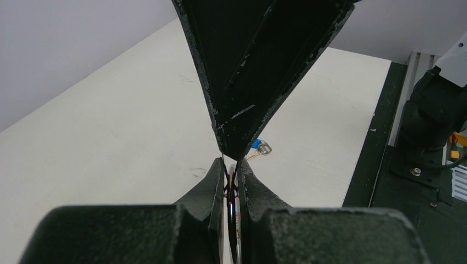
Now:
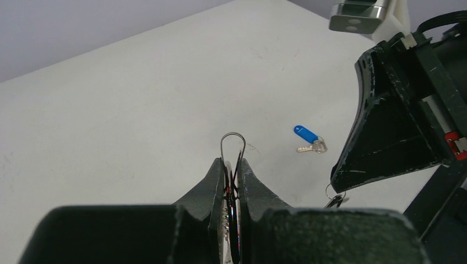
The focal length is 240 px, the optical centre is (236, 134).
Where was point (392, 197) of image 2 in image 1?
[338, 173]
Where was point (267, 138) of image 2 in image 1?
[216, 157]
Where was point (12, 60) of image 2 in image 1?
out of view
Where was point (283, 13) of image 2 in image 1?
hidden
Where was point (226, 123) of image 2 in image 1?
[173, 155]
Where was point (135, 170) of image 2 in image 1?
hidden
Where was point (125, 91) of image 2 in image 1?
[63, 154]
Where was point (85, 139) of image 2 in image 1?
[29, 219]
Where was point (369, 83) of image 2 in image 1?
moved
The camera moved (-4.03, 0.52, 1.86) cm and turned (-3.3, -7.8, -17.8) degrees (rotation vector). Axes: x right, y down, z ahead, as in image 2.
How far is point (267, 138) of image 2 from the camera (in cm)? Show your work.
Match in image 1: (216, 157)
Lens distortion: small
Without the rotation = (216, 157) rotated by (3.3, 7.8, 17.8) degrees = (244, 141)
Disparity in x = 244 - 267 = -23 px
Pixels from centre = 244 - 236 = 8 px
Depth = (focal length · move right - pixels from centre · move ahead) / disparity = (240 · (-4.03) - 8 · 1.86) / (-23) = (-967.2 - 14.88) / (-23) = -982.08 / (-23) = 42.7 cm
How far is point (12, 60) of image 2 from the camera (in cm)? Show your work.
Match in image 1: out of view, so can't triangulate
Depth by eye ≈ 50.8 cm
